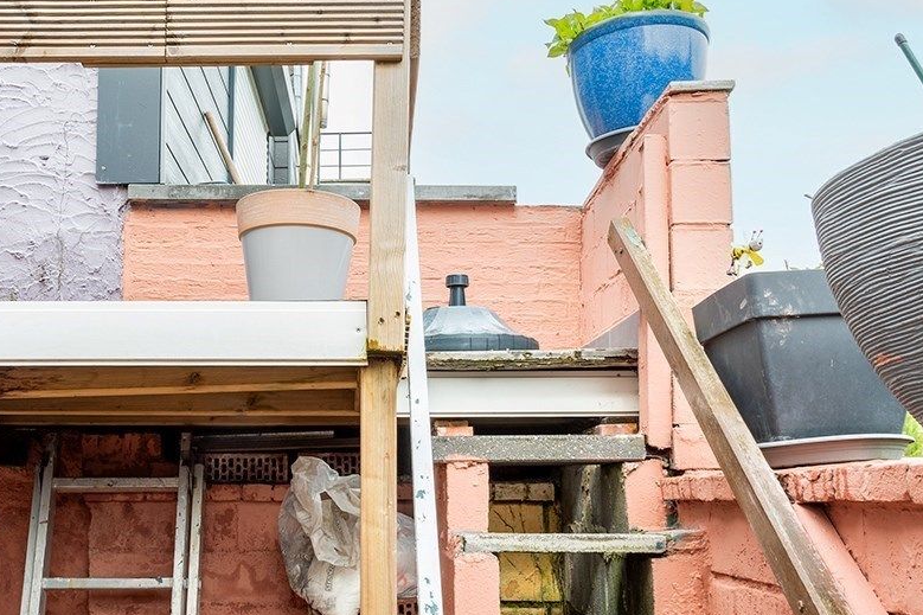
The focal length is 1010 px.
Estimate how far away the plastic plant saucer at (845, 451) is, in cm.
200.6
